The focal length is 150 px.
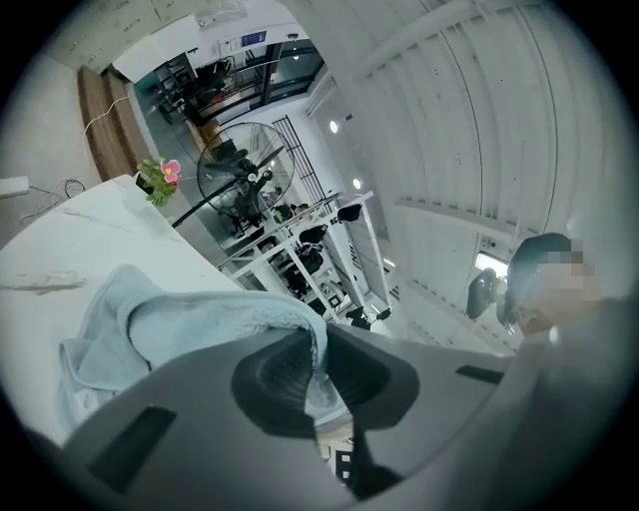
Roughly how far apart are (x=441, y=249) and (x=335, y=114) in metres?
6.11

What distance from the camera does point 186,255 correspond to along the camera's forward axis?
15.00 inches

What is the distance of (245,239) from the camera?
2791mm

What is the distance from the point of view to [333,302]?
201.4 centimetres

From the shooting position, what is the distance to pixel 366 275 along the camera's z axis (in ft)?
8.42

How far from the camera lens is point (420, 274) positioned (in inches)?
108.35

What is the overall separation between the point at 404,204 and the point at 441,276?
4.833ft

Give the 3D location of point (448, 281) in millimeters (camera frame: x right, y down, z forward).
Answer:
(2244, 530, 2103)

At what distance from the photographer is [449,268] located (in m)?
1.97

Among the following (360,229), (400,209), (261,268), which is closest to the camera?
(261,268)

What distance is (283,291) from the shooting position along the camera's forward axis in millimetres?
1799

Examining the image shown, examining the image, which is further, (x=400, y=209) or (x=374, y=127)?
(x=400, y=209)

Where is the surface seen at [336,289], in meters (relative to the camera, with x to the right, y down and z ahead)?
(0.244, 0.519, 1.978)

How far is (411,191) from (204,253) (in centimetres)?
290.5

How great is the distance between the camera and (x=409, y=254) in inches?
108.41

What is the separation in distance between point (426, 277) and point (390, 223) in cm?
139.1

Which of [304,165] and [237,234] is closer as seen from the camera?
[237,234]

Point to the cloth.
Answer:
[151, 330]
